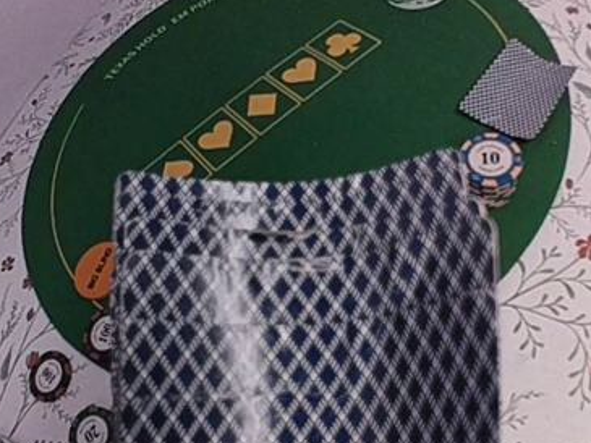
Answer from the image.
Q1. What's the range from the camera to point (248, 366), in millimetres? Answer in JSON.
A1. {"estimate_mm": 76}

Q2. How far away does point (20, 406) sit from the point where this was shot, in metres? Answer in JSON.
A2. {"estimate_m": 0.363}

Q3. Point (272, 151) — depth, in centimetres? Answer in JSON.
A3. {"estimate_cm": 41.7}

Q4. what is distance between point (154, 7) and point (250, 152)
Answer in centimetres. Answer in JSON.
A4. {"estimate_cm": 29.1}

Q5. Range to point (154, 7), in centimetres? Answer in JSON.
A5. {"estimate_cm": 59.5}

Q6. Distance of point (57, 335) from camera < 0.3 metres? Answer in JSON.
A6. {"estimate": false}

